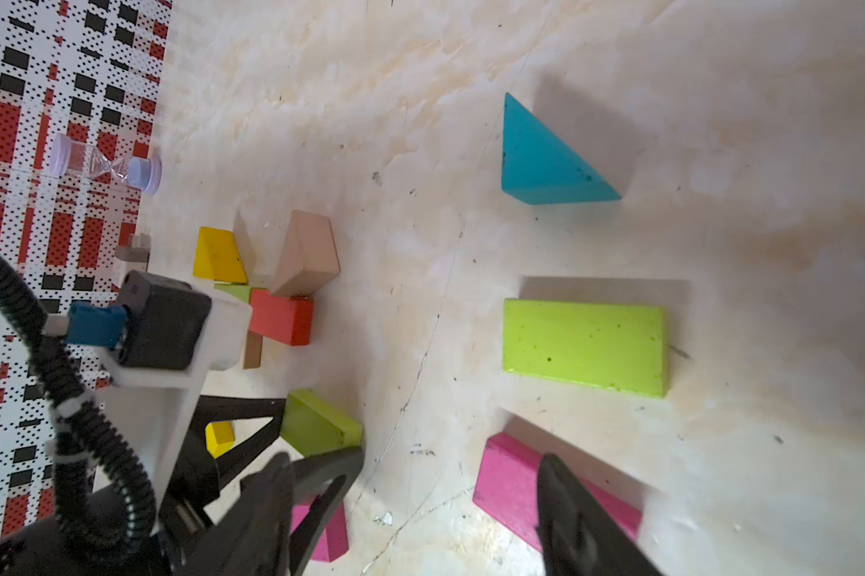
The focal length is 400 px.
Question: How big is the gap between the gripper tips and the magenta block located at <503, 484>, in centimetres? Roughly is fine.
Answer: 9

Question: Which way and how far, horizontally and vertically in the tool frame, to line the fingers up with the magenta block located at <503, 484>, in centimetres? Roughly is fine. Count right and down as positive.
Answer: [4, 7]

